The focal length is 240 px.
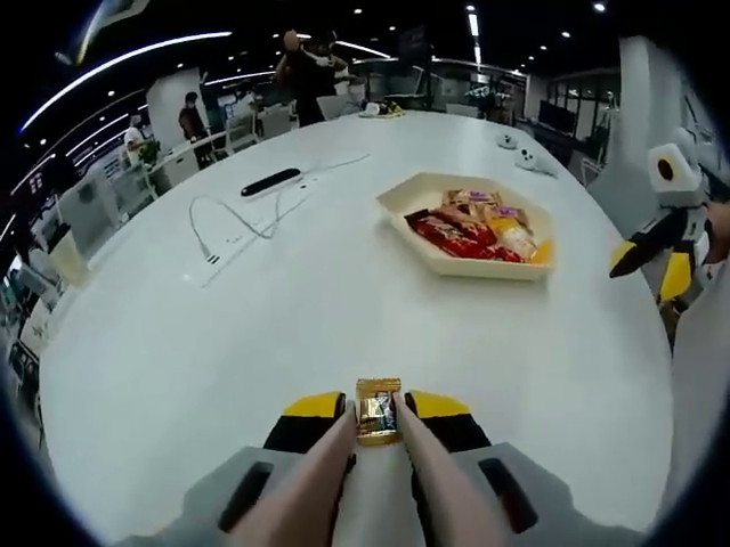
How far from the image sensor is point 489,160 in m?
0.496

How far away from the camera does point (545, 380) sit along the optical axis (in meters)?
0.129

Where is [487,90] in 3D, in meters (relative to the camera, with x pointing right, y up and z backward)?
(2.362, 3.839, -3.325)

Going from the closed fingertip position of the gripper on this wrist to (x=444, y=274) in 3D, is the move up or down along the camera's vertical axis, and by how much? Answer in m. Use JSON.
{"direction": "up", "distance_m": 0.056}

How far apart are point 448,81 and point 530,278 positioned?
548.1 cm

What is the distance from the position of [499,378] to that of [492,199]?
0.731ft

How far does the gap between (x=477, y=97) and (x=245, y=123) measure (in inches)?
171.70

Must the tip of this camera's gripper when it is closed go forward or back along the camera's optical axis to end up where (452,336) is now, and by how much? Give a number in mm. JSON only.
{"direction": "forward", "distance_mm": 40}

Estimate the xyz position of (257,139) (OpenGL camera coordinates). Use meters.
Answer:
(-1.360, 1.678, -2.298)

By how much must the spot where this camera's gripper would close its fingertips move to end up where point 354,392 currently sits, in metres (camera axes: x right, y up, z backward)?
(-0.008, -0.020, -0.015)

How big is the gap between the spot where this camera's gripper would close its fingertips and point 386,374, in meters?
0.028

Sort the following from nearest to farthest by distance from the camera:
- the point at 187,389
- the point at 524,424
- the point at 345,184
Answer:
the point at 524,424
the point at 187,389
the point at 345,184

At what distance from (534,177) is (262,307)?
23.36 inches

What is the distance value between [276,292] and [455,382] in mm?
162

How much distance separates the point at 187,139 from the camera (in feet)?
8.000

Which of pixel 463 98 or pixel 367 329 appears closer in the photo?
pixel 367 329

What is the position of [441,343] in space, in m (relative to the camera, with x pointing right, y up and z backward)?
(0.050, -0.045, -0.161)

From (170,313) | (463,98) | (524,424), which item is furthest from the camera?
(463,98)

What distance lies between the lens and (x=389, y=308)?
0.611 feet

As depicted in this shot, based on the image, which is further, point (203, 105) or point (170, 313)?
point (203, 105)

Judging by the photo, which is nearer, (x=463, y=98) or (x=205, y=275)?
(x=205, y=275)

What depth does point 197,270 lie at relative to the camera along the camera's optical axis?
9.11 inches

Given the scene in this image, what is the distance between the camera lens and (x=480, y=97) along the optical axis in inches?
137.35

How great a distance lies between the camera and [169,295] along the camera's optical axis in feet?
0.668

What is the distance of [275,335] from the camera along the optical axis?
0.559ft

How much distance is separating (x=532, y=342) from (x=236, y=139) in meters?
2.962

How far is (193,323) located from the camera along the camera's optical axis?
0.177 metres
